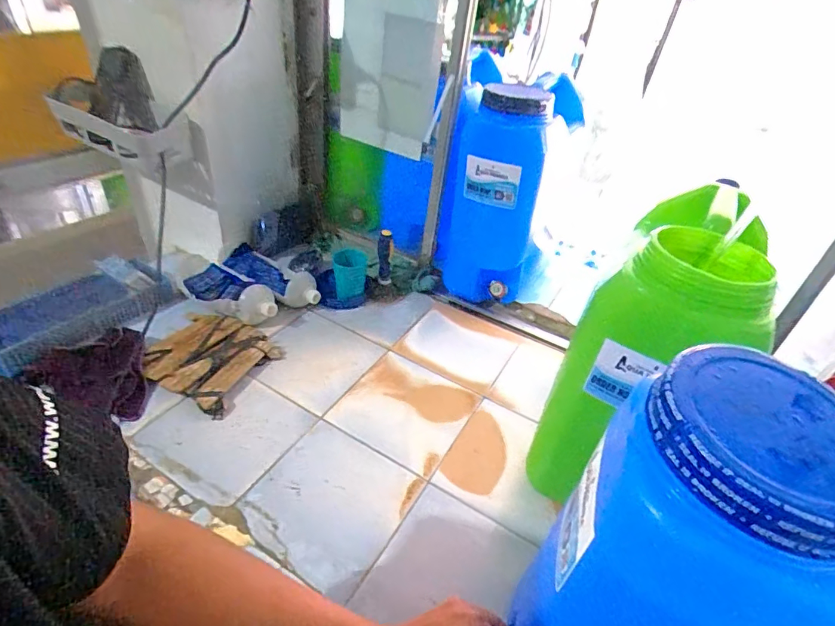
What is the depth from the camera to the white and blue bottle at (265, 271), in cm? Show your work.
Edge pixels: (229, 254), (319, 300)
Actual size across the line of sight ≈ 21.8 cm
Size in the image = sqrt((319 - 229)^2 + (300 - 254)^2) = 101 px
Focal length ≈ 470 px
Depth = focal length * actual size / size in the image = 470 * 21.8 / 101 = 101.4 cm
